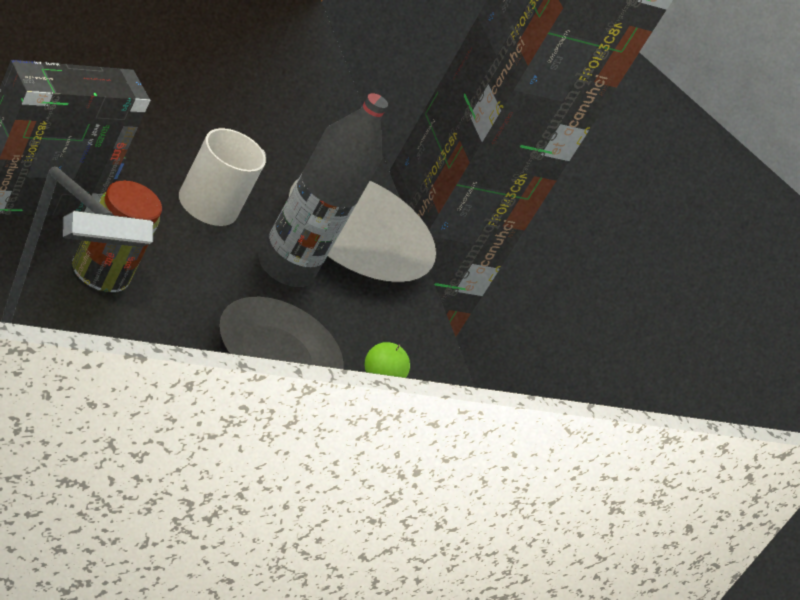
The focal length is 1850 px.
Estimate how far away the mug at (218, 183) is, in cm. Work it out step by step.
Real size: about 14.0 cm
Edges: (200, 220), (243, 134)
Apparent size = sqrt((243 - 200)^2 + (220 - 134)^2) = 96 px
Depth = focal length * real size / apparent size = 1850 * 14.0 / 96 = 269.8 cm
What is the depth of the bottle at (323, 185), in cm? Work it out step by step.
Real size: about 8.6 cm
Edges: (302, 173), (356, 203)
Apparent size = sqrt((356 - 302)^2 + (203 - 173)^2) = 62 px
Depth = focal length * real size / apparent size = 1850 * 8.6 / 62 = 256.6 cm
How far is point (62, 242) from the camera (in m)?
2.481
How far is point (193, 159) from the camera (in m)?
2.758
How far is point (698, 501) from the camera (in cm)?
199.2
